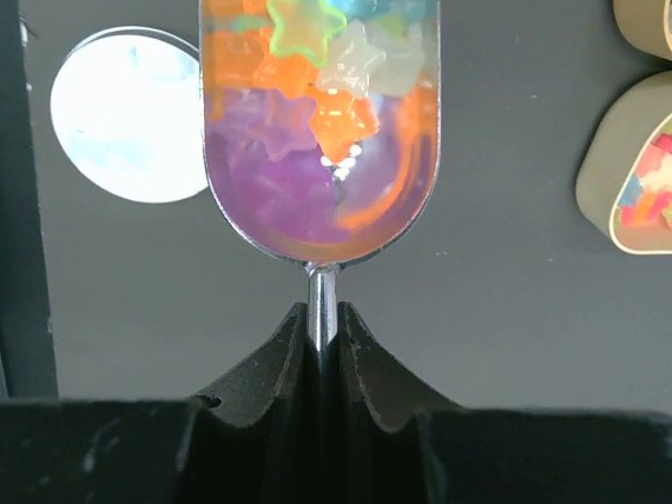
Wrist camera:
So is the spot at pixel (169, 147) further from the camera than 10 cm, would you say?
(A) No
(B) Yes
B
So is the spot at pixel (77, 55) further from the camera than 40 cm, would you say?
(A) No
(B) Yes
A
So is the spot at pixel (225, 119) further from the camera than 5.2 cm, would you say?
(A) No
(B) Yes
B
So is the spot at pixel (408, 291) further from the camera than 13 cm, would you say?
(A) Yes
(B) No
A
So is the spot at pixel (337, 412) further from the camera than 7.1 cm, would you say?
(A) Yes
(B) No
A
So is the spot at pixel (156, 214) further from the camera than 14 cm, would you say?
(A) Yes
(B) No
A
